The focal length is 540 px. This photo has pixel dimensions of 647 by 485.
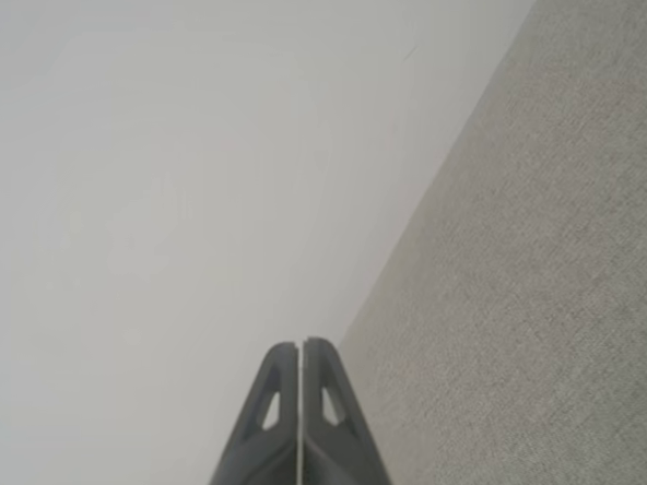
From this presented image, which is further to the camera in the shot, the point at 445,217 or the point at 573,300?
the point at 445,217

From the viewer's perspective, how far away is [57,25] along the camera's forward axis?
1.609 feet

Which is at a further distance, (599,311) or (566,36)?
(566,36)

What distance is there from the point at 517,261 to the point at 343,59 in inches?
14.27

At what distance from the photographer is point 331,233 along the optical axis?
26.02 inches

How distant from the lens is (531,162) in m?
0.297

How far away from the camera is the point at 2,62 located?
49.7 centimetres

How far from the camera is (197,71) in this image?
0.532m

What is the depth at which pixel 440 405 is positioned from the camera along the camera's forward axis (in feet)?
0.971

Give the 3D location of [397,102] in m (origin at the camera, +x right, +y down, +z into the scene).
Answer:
(0.079, -0.153, 0.600)

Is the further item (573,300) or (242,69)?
(242,69)

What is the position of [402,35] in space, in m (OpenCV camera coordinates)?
(0.080, -0.213, 0.566)

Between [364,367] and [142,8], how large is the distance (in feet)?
1.257

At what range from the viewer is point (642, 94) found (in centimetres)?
23.6

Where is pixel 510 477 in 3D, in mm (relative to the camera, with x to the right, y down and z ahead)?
(79, 100, 230)

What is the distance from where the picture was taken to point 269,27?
539 mm

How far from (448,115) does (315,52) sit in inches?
6.47

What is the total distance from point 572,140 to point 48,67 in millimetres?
463

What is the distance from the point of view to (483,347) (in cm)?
27.6

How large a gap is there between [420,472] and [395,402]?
0.059 metres

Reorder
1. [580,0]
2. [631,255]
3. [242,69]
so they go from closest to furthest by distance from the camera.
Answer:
1. [631,255]
2. [580,0]
3. [242,69]

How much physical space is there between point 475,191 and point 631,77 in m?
0.115

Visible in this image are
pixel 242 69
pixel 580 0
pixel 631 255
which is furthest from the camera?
pixel 242 69
